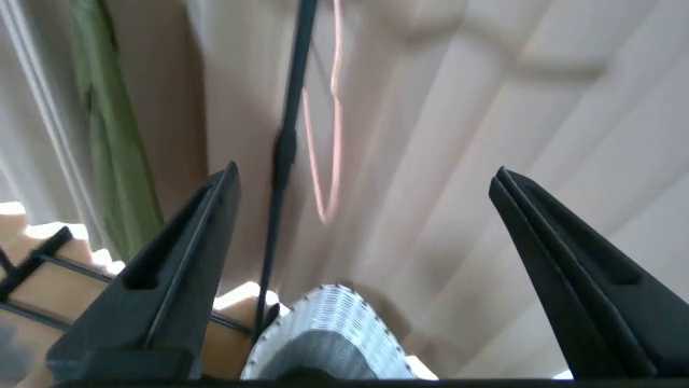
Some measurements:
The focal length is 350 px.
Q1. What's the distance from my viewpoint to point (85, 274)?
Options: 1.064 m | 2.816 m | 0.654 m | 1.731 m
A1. 1.064 m

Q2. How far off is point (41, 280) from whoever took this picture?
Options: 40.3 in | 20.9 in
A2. 40.3 in

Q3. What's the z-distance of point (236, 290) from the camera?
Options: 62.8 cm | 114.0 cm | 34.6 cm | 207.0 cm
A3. 114.0 cm

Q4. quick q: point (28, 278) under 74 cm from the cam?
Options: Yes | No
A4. No

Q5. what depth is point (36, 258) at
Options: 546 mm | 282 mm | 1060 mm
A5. 1060 mm

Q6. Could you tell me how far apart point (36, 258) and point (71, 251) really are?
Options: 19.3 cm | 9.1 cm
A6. 9.1 cm

